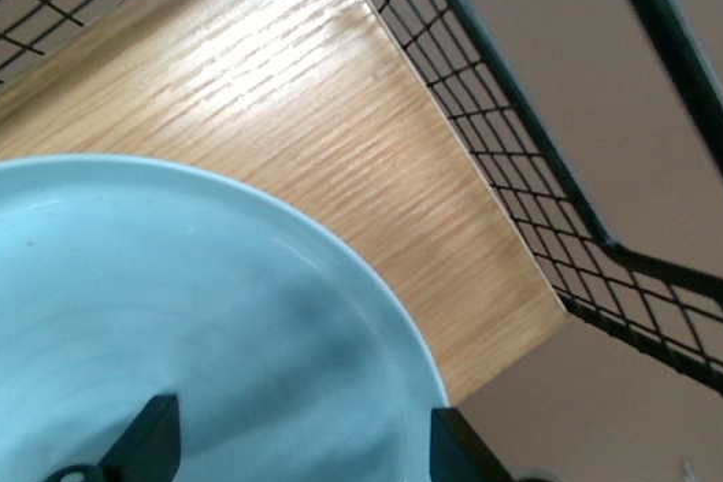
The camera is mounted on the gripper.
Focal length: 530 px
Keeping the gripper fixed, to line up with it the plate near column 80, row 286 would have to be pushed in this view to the right.
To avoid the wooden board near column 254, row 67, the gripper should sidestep right.
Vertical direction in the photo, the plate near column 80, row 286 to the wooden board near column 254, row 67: up.
